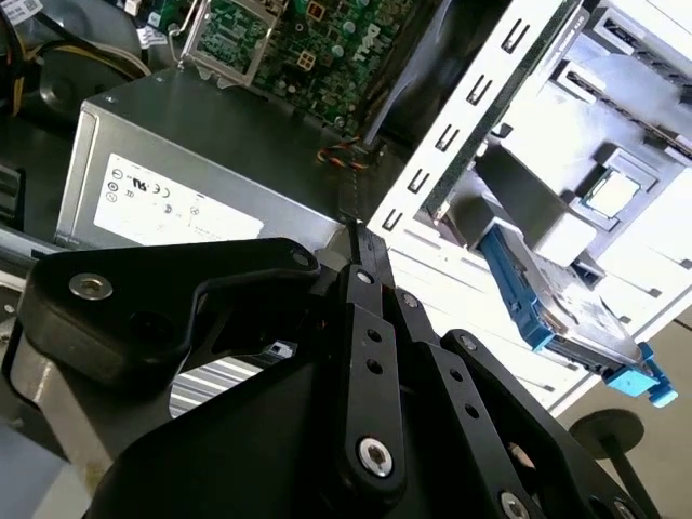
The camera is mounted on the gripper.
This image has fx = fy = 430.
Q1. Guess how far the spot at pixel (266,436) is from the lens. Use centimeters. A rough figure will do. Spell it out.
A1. seven centimetres

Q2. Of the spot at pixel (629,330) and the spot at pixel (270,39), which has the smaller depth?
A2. the spot at pixel (270,39)

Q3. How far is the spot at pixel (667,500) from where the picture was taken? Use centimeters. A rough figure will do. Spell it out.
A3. two hundred ten centimetres

